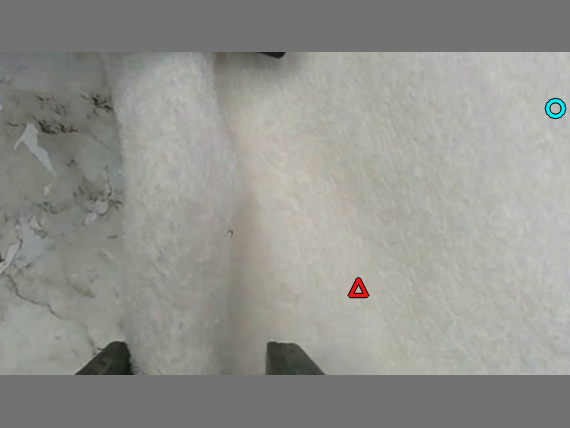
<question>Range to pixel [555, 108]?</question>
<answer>17.5 cm</answer>
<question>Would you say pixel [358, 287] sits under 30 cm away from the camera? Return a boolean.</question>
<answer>true</answer>
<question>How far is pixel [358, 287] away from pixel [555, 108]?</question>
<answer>7.0 cm</answer>
